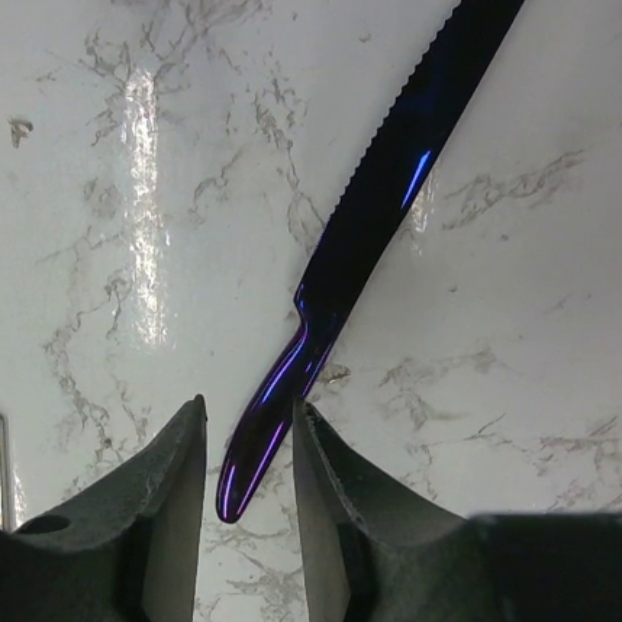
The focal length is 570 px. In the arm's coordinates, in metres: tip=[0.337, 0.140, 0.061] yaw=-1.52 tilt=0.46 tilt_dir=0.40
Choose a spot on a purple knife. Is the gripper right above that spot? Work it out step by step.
Purple knife: pixel (374, 247)
Spot straight below the gripper: (273, 335)
Offset right in the image ~ 0.031 m
Offset up in the image ~ 0.033 m
Image right, in the arm's axes = (cos(yaw), sin(yaw)) = (cos(-1.52), sin(-1.52)) = (0.051, -0.999)
Image up, in the arm's axes = (-sin(yaw), cos(yaw)) = (0.999, 0.051)
Move = offset right * image right + offset up * image up = 0.031 * (0.051, -0.999) + 0.033 * (0.999, 0.051) = (0.035, -0.029) m
Goal = tip + move = (0.337, 0.140) + (0.035, -0.029) = (0.372, 0.111) m
Length of the move = sqrt(0.035**2 + (-0.029)**2) = 0.045 m
Lined up (within 0.02 m)? 0.045 >= 0.02, so no
